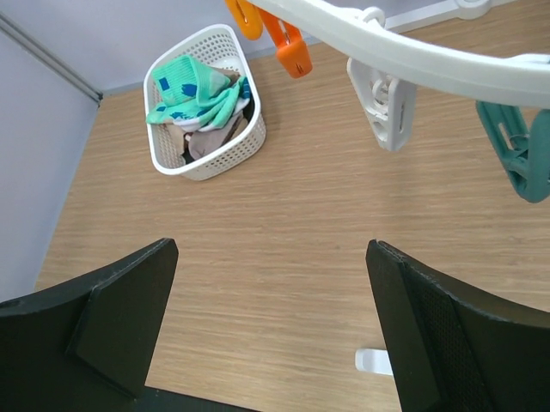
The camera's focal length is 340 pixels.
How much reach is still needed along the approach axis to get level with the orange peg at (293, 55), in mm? Approx. 106mm
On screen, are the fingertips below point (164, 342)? No
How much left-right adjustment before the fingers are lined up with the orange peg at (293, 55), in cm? 1.2cm to the right
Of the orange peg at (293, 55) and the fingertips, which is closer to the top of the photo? The orange peg at (293, 55)
